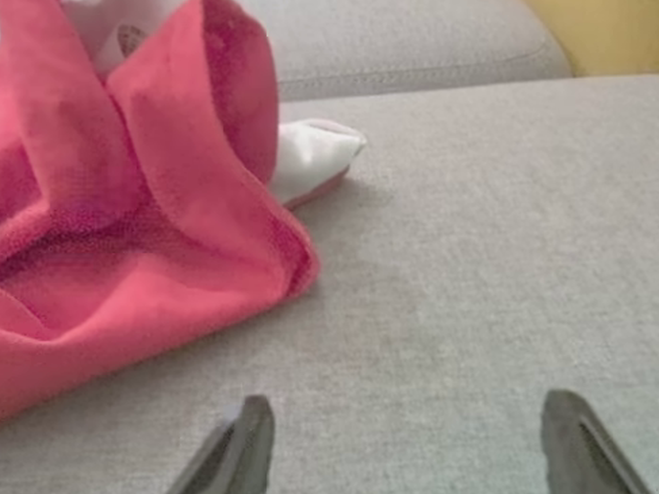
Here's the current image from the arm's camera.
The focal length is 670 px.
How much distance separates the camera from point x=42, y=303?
About 0.196 m from the camera.

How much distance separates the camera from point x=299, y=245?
About 0.206 m from the camera.

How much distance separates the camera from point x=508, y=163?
About 0.282 m from the camera.

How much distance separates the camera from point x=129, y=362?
About 0.184 m from the camera.

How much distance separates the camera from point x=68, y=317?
About 0.191 m from the camera.

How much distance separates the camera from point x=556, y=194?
About 0.257 m from the camera.

